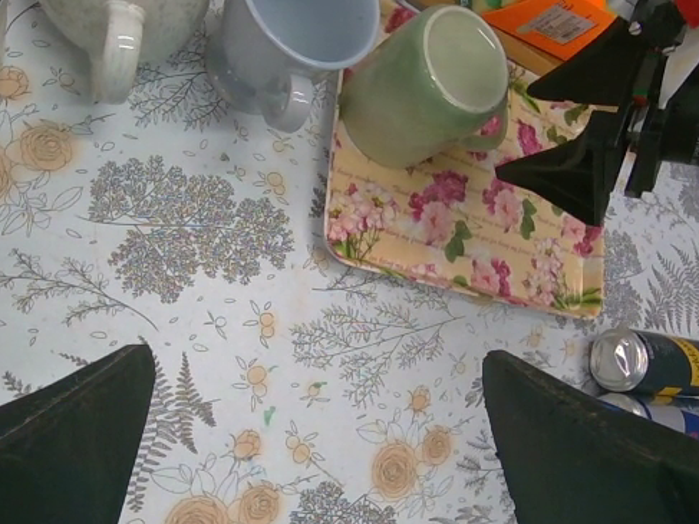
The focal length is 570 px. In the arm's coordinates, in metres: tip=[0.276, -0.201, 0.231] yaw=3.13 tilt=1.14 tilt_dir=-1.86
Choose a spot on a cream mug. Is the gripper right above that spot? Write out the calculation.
Cream mug: at (127, 0)
Spot straight below the gripper: (135, 378)
Gap right in the picture ≈ -0.035 m
Gap up in the picture ≈ 0.178 m
Picture right, in the arm's axes = (cos(yaw), sin(yaw)) = (cos(3.13), sin(3.13)) = (-1.000, 0.012)
Picture up, in the arm's axes = (-sin(yaw), cos(yaw)) = (-0.012, -1.000)
Move = gap right × picture right + gap up × picture up = -0.035 × (-1.000, 0.012) + 0.178 × (-0.012, -1.000) = (0.033, -0.178) m
Goal = tip + move = (0.276, -0.201) + (0.033, -0.178) = (0.309, -0.379) m
Length of the move = √(0.033² + (-0.178)²) = 0.181 m
Lined up (within 0.02 m)? 0.181 ≥ 0.02, so no
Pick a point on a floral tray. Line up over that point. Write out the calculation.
Floral tray: at (439, 223)
Spot straight below the gripper: (135, 378)
Gap right in the picture ≈ 0.223 m
Gap up in the picture ≈ 0.126 m
Picture right, in the arm's axes = (cos(yaw), sin(yaw)) = (cos(3.13), sin(3.13)) = (-1.000, 0.012)
Picture up, in the arm's axes = (-sin(yaw), cos(yaw)) = (-0.012, -1.000)
Move = gap right × picture right + gap up × picture up = 0.223 × (-1.000, 0.012) + 0.126 × (-0.012, -1.000) = (-0.225, -0.123) m
Goal = tip + move = (0.276, -0.201) + (-0.225, -0.123) = (0.051, -0.324) m
Length of the move = √((-0.225)² + (-0.123)²) = 0.256 m
Lined up to begin with (within 0.02 m)? 0.256 ≥ 0.02, so no
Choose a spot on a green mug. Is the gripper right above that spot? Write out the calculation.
Green mug: at (427, 94)
Spot straight below the gripper: (135, 378)
Gap right in the picture ≈ 0.141 m
Gap up in the picture ≈ 0.174 m
Picture right, in the arm's axes = (cos(yaw), sin(yaw)) = (cos(3.13), sin(3.13)) = (-1.000, 0.012)
Picture up, in the arm's axes = (-sin(yaw), cos(yaw)) = (-0.012, -1.000)
Move = gap right × picture right + gap up × picture up = 0.141 × (-1.000, 0.012) + 0.174 × (-0.012, -1.000) = (-0.143, -0.172) m
Goal = tip + move = (0.276, -0.201) + (-0.143, -0.172) = (0.133, -0.373) m
Length of the move = √((-0.143)² + (-0.172)²) = 0.224 m
Lined up (within 0.02 m)? 0.224 ≥ 0.02, so no
